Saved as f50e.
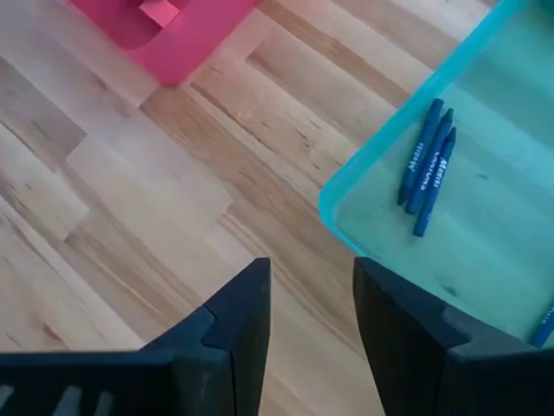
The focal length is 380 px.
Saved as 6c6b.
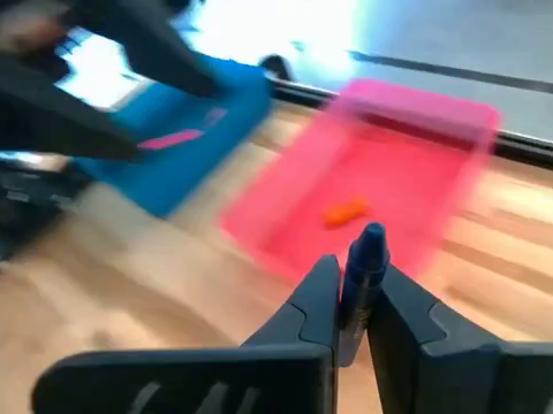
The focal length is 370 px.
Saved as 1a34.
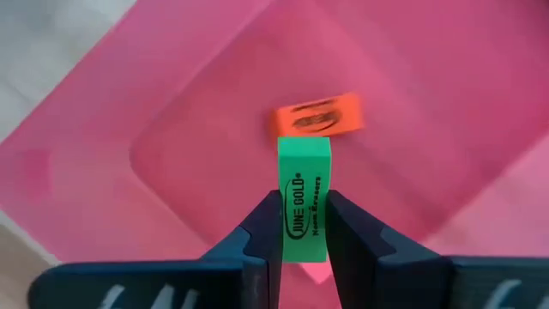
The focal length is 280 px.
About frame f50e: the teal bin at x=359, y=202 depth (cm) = 28.9
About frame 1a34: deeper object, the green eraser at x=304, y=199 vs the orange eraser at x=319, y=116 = orange eraser
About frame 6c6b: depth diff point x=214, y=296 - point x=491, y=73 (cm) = -142.7
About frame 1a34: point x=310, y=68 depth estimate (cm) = 16.0
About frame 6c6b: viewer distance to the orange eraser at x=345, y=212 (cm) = 41.1
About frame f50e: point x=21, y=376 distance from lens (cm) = 3.5
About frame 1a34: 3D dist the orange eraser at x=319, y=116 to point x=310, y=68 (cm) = 2.9
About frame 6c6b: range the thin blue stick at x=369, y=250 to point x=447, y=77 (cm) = 216.9
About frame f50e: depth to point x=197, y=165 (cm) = 30.9
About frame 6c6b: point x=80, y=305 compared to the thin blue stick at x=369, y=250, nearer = thin blue stick at x=369, y=250
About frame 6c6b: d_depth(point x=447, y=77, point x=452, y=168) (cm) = 150.3
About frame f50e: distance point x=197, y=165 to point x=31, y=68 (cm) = 18.7
